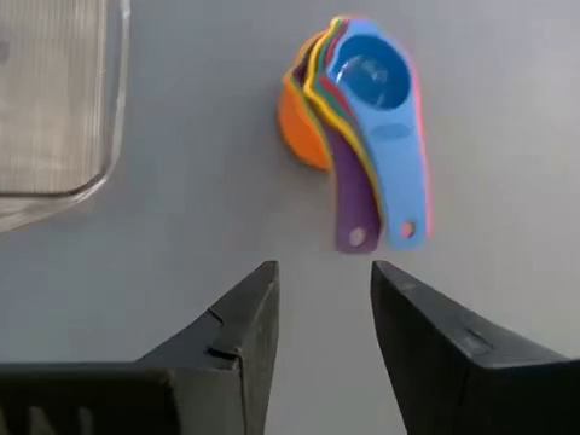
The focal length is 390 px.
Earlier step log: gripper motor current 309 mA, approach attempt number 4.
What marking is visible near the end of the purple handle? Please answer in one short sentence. There is a pale round spot near the end of the purple handle, which appears to be a hole.
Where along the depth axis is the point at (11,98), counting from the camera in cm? 21.9 centimetres
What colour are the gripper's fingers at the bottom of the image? Black or dark grey.
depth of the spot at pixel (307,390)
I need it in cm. 24.0 centimetres
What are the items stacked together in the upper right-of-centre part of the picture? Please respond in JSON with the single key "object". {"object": "measuring spoons or cups"}
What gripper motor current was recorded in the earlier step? 309 mA.
